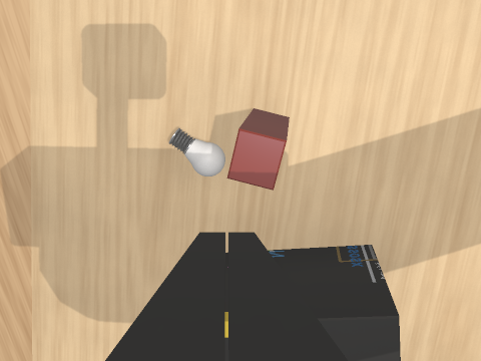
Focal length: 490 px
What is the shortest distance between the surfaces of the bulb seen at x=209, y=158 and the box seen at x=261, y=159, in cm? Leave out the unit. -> 1.2
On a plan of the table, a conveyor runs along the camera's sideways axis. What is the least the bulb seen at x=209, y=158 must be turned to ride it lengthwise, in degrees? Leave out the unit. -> 35
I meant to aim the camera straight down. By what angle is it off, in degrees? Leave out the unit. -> 16
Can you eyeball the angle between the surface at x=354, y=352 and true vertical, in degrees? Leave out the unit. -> 90
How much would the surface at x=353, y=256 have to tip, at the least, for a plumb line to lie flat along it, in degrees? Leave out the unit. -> 0
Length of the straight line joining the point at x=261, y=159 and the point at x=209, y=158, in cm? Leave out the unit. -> 7.0
